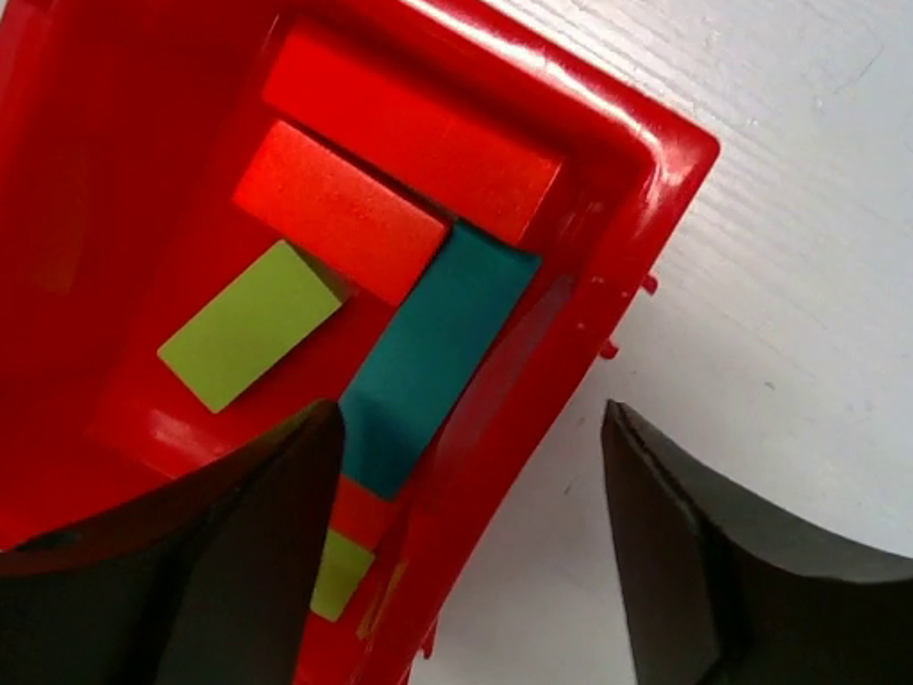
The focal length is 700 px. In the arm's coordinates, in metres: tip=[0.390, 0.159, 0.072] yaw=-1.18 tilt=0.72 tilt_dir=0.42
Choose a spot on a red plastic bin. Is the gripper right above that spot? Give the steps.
Red plastic bin: pixel (84, 222)
Where the gripper would land: (471, 419)
Offset right in the image ≈ -0.086 m
Offset up in the image ≈ 0.041 m
Image right, in the arm's axes = (cos(yaw), sin(yaw)) = (cos(-1.18), sin(-1.18)) = (0.381, -0.925)
Image up, in the arm's axes = (-sin(yaw), cos(yaw)) = (0.925, 0.381)
Move = offset right × image right + offset up × image up = -0.086 × (0.381, -0.925) + 0.041 × (0.925, 0.381) = (0.005, 0.095) m
Goal = tip + move = (0.390, 0.159) + (0.005, 0.095) = (0.395, 0.254) m
Distance to move = √(0.005² + 0.095²) = 0.095 m
Lined up (within 0.02 m)? 0.095 ≥ 0.02, so no
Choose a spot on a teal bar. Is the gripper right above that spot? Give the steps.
Teal bar: pixel (411, 383)
Where the gripper would land: (471, 419)
Offset right in the image ≈ -0.017 m
Offset up in the image ≈ 0.001 m
Image right, in the arm's axes = (cos(yaw), sin(yaw)) = (cos(-1.18), sin(-1.18)) = (0.381, -0.925)
Image up, in the arm's axes = (-sin(yaw), cos(yaw)) = (0.925, 0.381)
Move = offset right × image right + offset up × image up = -0.017 × (0.381, -0.925) + 0.001 × (0.925, 0.381) = (-0.006, 0.016) m
Goal = tip + move = (0.390, 0.159) + (-0.006, 0.016) = (0.384, 0.175) m
Distance to move = √((-0.006)² + 0.016²) = 0.017 m
Lined up (within 0.02 m)? 0.017 < 0.02, so yes
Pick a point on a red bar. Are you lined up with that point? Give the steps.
Red bar: pixel (308, 192)
Where the gripper would land: (471, 419)
Offset right in the image ≈ -0.043 m
Offset up in the image ≈ 0.049 m
Image right, in the arm's axes = (cos(yaw), sin(yaw)) = (cos(-1.18), sin(-1.18)) = (0.381, -0.925)
Image up, in the arm's axes = (-sin(yaw), cos(yaw)) = (0.925, 0.381)
Move = offset right × image right + offset up × image up = -0.043 × (0.381, -0.925) + 0.049 × (0.925, 0.381) = (0.029, 0.058) m
Goal = tip + move = (0.390, 0.159) + (0.029, 0.058) = (0.419, 0.217) m
Distance to move = √(0.029² + 0.058²) = 0.065 m
Lined up (within 0.02 m)? 0.065 ≥ 0.02, so no
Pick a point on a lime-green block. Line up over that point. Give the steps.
Lime-green block: pixel (279, 299)
Where the gripper would land: (471, 419)
Offset right in the image ≈ -0.055 m
Offset up in the image ≈ 0.021 m
Image right, in the arm's axes = (cos(yaw), sin(yaw)) = (cos(-1.18), sin(-1.18)) = (0.381, -0.925)
Image up, in the arm's axes = (-sin(yaw), cos(yaw)) = (0.925, 0.381)
Move = offset right × image right + offset up × image up = -0.055 × (0.381, -0.925) + 0.021 × (0.925, 0.381) = (-0.002, 0.059) m
Goal = tip + move = (0.390, 0.159) + (-0.002, 0.059) = (0.388, 0.218) m
Distance to move = √((-0.002)² + 0.059²) = 0.059 m
Lined up already (within 0.02 m)? 0.059 ≥ 0.02, so no
